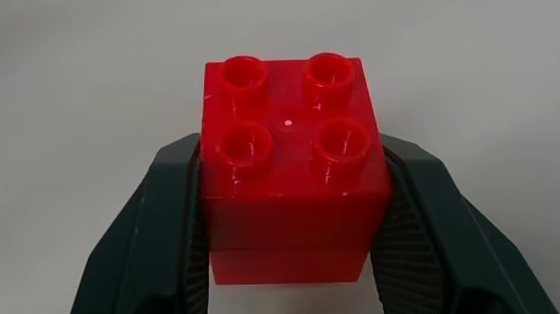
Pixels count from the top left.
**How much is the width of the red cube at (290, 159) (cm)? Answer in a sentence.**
The width of the red cube at (290, 159) is 2.9 cm.

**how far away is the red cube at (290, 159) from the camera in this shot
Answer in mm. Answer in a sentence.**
The estimated depth of the red cube at (290, 159) from the camera is 78 mm.

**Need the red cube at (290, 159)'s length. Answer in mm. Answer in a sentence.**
The longest measurement of the red cube at (290, 159) is around 42 mm.

